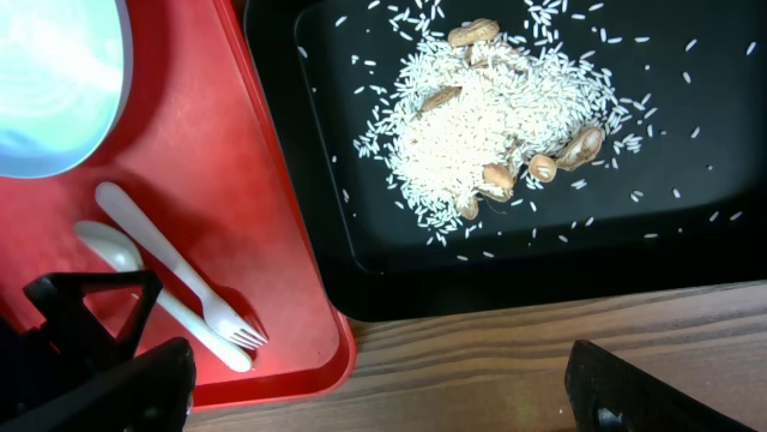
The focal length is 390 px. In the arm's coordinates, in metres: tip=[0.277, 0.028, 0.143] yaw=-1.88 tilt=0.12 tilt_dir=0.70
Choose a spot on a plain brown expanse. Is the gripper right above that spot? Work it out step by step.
Plain brown expanse: pixel (461, 372)
Where the gripper would land: (407, 185)
Gap right in the picture ≈ 0.043 m
Gap up in the picture ≈ -0.143 m
Picture right, in the arm's axes = (cos(yaw), sin(yaw)) = (cos(-1.88), sin(-1.88)) = (-0.304, -0.953)
Picture up, in the arm's axes = (-sin(yaw), cos(yaw)) = (0.953, -0.304)
Move = gap right · picture right + gap up · picture up = 0.043 · (-0.304, -0.953) + (-0.143) · (0.953, -0.304) = (-0.149, 0.002) m
New position = tip + move = (0.277, 0.028) + (-0.149, 0.002) = (0.128, 0.030) m
Length of the move = √((-0.149)² + 0.002²) = 0.149 m
Lined up (within 0.02 m)? 0.149 ≥ 0.02, so no
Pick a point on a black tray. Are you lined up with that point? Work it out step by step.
Black tray: pixel (392, 280)
Where the gripper would land: (407, 185)
Gap right in the picture ≈ -0.008 m
Gap up in the picture ≈ -0.066 m
Picture right, in the arm's axes = (cos(yaw), sin(yaw)) = (cos(-1.88), sin(-1.88)) = (-0.304, -0.953)
Picture up, in the arm's axes = (-sin(yaw), cos(yaw)) = (0.953, -0.304)
Move = gap right · picture right + gap up · picture up = -0.008 · (-0.304, -0.953) + (-0.066) · (0.953, -0.304) = (-0.060, 0.028) m
New position = tip + move = (0.277, 0.028) + (-0.060, 0.028) = (0.217, 0.056) m
Length of the move = √((-0.060)² + 0.028²) = 0.066 m
Lined up (within 0.02 m)? 0.066 ≥ 0.02, so no
